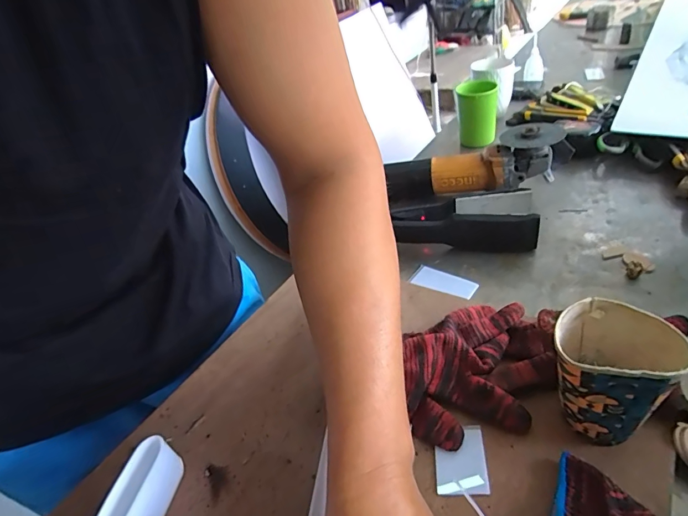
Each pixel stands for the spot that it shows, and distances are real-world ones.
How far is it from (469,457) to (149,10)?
0.356 metres

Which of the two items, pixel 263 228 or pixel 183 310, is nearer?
pixel 183 310

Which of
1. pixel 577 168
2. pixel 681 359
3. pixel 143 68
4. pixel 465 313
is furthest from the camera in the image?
pixel 577 168

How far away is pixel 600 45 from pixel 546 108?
1.524 feet

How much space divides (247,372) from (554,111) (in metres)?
0.700

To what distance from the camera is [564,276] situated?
475 millimetres

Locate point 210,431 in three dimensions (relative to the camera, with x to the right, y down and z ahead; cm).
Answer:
(-12.1, 16.0, 39.5)

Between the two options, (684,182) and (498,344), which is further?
(684,182)

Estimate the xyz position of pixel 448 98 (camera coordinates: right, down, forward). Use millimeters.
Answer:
(673, -1021, 2624)

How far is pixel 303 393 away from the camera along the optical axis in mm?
407

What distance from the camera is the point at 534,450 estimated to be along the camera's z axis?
31.6 centimetres

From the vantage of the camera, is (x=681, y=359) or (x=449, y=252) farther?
(x=449, y=252)

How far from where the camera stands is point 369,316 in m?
0.292

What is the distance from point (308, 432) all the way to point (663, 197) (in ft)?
1.862

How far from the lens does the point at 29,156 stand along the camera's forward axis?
21.8cm

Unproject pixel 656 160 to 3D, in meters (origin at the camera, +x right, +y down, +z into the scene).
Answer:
(0.465, -0.144, 0.585)

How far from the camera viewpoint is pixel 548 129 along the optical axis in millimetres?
552

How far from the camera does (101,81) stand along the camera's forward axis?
218 mm

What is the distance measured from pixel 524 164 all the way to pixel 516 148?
0.024 m

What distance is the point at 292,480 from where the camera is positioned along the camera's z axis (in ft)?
1.125

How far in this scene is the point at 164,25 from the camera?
0.220 metres

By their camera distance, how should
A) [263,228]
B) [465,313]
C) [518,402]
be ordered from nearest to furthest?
[518,402] < [465,313] < [263,228]

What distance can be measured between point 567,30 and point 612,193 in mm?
899
